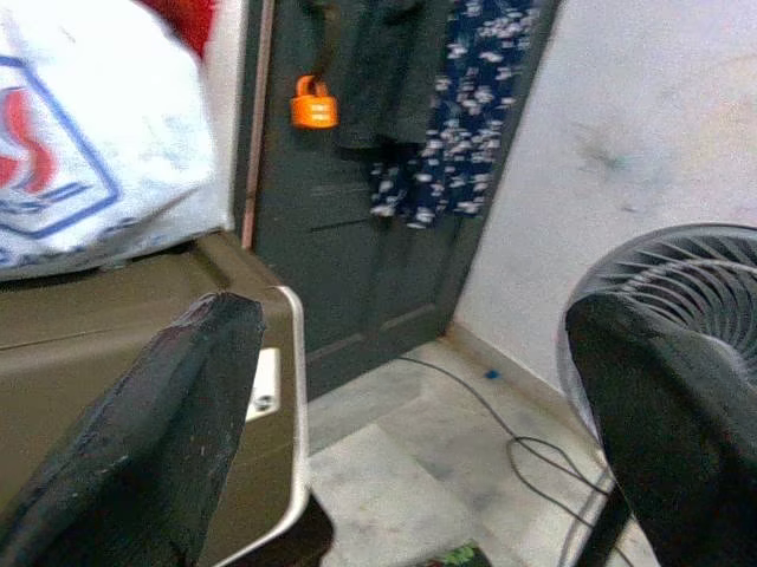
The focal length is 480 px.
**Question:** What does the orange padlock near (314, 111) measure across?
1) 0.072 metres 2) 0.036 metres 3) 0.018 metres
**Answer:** 1

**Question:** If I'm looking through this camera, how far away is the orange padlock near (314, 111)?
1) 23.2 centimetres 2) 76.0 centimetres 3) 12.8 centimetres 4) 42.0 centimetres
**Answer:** 2

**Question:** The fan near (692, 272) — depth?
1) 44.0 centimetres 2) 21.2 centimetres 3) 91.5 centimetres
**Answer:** 1

